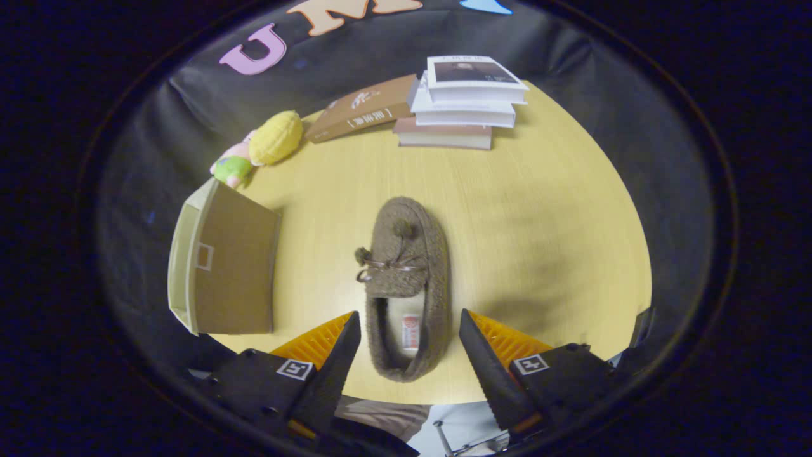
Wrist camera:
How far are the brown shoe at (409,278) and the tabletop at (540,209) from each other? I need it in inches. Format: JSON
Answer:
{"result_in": 8.1}
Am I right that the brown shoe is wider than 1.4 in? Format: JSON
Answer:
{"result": true}
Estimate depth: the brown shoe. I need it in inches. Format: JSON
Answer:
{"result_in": 7.3}
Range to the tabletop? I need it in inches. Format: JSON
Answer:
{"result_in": 9.6}
